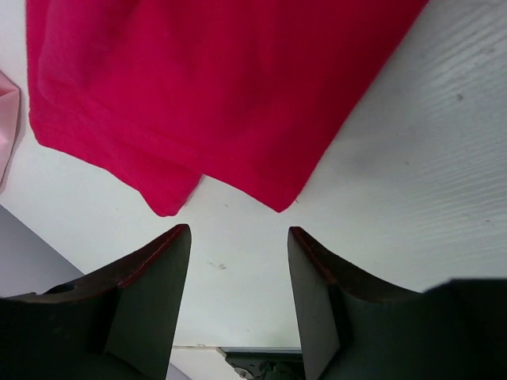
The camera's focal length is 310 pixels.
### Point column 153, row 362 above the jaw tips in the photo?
no

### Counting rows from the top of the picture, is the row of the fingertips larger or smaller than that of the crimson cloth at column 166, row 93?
larger

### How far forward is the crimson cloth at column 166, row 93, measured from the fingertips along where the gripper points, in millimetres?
66 millimetres

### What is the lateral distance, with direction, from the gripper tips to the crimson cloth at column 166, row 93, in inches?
1.6 inches to the left

